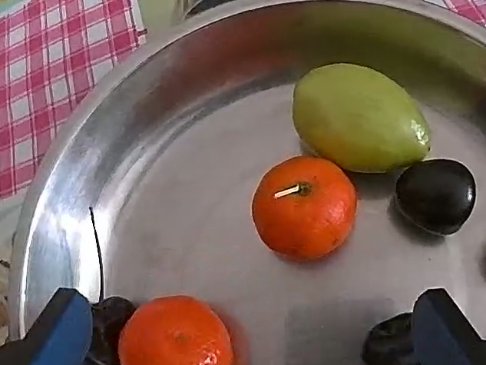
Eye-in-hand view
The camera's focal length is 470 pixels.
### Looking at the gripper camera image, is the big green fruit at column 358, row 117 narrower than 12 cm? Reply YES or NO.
YES

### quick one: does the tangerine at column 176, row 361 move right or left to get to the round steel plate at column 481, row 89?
right

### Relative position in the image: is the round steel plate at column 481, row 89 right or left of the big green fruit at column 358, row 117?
right

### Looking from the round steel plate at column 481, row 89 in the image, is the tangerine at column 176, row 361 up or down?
down

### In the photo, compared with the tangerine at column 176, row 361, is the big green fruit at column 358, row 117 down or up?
up

